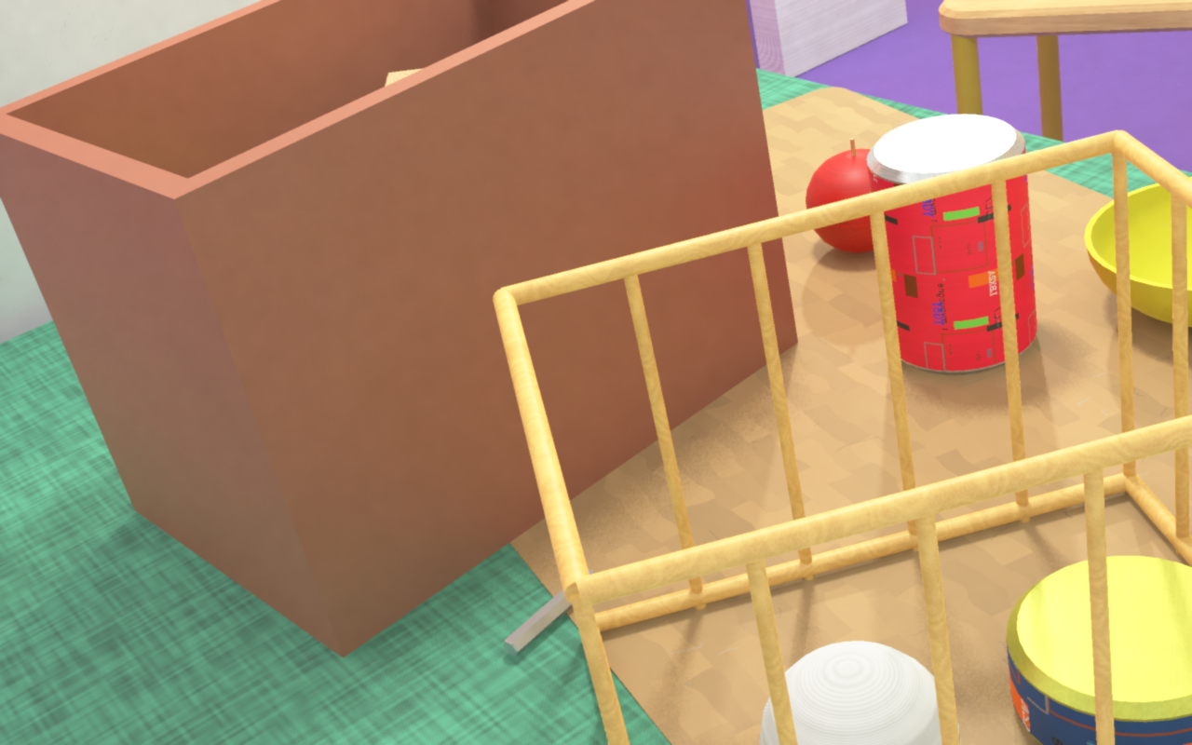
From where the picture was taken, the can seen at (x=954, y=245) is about 721 millimeters away.
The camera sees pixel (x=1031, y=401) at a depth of 730 millimeters.
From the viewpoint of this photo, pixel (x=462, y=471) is 685 millimeters away.
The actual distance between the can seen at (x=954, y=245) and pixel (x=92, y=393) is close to 424 millimeters.
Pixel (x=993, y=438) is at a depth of 711 millimeters.
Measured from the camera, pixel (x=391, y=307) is 636 millimeters away.
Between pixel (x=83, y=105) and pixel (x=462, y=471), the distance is 249 millimeters.
